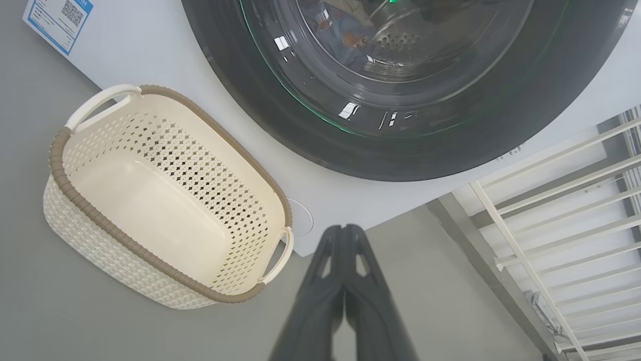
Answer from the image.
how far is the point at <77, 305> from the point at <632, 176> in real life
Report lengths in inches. 70.6 inches
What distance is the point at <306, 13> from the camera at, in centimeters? 40.0 centimeters
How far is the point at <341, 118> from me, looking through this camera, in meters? 0.412 meters
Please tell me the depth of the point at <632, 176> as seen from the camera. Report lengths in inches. 47.2 inches
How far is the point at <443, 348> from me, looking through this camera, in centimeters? 94.5 centimeters
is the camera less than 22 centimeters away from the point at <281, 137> No
